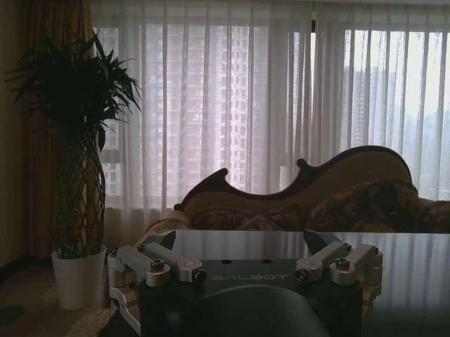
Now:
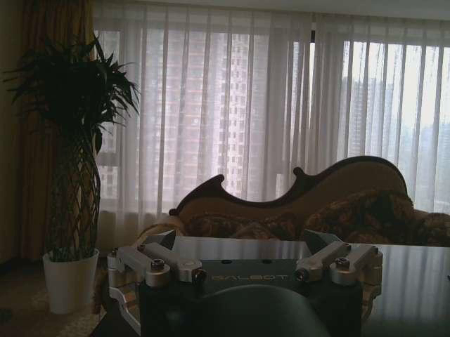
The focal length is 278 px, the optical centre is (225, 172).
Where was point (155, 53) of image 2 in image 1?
[155, 49]
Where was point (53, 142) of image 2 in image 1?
[57, 141]
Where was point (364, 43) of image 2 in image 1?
[366, 32]
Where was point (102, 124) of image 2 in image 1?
[104, 121]
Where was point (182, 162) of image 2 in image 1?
[185, 157]
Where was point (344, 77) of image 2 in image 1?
[346, 67]
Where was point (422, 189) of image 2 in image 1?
[427, 178]
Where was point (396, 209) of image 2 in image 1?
[400, 198]
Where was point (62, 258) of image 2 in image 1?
[70, 255]
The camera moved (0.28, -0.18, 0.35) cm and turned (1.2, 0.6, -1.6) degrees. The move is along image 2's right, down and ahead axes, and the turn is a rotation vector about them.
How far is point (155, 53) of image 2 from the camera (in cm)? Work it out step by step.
Same point in image 1: (155, 49)
Lens distortion: small
Corrected for the turn = (155, 49) rotated by (-1.2, -0.6, 1.6) degrees = (156, 54)
Shift in x = 156 − 155 = 1 px, too small to triangulate
Depth by eye ≈ 244.9 cm
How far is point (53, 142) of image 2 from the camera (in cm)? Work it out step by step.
Same point in image 1: (57, 141)
Lens distortion: small
Corrected for the turn = (57, 141) rotated by (-1.2, -0.6, 1.6) degrees = (54, 142)
Shift in x = 54 − 53 = 1 px, too small to triangulate
Depth by eye ≈ 230.2 cm
